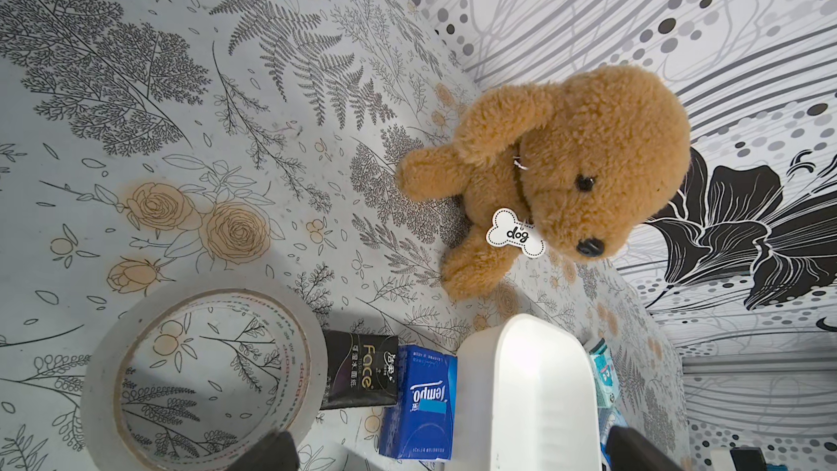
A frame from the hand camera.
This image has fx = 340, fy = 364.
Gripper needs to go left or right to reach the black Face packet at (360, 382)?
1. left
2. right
1

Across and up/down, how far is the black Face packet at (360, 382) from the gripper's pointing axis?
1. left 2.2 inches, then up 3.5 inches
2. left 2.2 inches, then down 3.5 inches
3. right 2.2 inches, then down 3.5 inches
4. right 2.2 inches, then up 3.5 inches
2

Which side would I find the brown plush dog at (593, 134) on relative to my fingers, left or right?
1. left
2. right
2

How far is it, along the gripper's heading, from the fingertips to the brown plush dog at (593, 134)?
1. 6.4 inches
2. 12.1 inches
1

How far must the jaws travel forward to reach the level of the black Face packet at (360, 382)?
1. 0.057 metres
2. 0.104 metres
2

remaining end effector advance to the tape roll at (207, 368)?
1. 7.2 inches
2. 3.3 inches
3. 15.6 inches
2

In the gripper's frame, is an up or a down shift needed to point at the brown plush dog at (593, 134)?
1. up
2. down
1

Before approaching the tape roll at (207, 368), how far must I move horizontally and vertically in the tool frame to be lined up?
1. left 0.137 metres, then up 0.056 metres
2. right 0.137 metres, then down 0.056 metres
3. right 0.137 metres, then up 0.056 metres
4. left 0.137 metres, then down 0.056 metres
4

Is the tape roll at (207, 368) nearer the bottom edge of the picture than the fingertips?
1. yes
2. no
2

